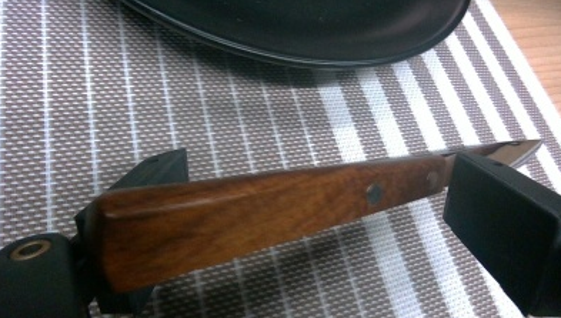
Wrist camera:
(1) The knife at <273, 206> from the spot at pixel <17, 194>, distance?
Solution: 3.3 inches
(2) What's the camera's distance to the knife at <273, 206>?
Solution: 2.5 inches
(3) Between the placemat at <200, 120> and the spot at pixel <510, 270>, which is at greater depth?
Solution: the placemat at <200, 120>
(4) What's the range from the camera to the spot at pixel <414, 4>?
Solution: 6.1 inches
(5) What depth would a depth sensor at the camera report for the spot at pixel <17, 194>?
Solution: 3.7 inches
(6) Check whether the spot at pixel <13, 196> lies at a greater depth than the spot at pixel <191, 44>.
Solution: no
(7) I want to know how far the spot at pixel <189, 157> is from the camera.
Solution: 4.4 inches
